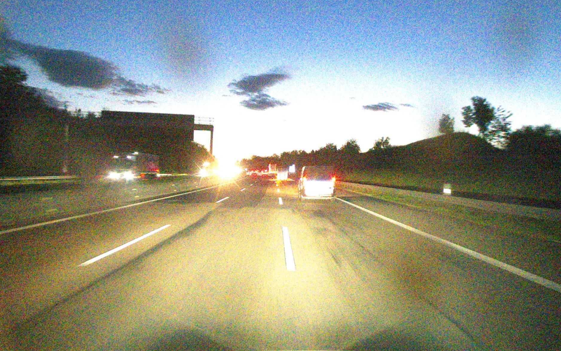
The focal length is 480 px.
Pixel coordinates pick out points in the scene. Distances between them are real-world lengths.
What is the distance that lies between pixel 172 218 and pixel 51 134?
5794 cm

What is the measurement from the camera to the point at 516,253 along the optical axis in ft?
32.2

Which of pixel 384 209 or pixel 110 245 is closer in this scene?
pixel 110 245

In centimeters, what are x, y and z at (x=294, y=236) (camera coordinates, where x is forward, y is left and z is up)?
(1242, -38, -149)

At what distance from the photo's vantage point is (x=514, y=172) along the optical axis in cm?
2563

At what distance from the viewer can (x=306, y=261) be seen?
8700 mm

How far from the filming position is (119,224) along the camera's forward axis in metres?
14.3

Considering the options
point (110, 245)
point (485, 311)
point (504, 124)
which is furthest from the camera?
point (504, 124)

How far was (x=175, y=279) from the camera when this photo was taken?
7.17m

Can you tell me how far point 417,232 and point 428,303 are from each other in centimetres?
780

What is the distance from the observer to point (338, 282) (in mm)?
7126

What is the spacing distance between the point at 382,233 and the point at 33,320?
945cm

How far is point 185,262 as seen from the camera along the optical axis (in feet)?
27.6

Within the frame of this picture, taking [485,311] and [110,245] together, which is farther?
[110,245]

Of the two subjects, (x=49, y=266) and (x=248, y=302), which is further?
(x=49, y=266)

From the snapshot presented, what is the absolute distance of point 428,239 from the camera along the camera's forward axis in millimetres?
11981

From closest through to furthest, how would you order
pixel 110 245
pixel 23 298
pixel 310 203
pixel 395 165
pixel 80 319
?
pixel 80 319 < pixel 23 298 < pixel 110 245 < pixel 310 203 < pixel 395 165

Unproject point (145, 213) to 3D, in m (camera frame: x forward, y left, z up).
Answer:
(18.56, 5.17, -1.38)

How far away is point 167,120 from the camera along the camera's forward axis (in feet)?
224

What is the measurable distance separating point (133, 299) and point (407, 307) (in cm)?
331

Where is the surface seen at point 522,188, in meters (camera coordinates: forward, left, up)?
(22.46, -11.36, -0.59)

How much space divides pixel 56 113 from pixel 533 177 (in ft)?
224

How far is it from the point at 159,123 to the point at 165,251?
59944 mm
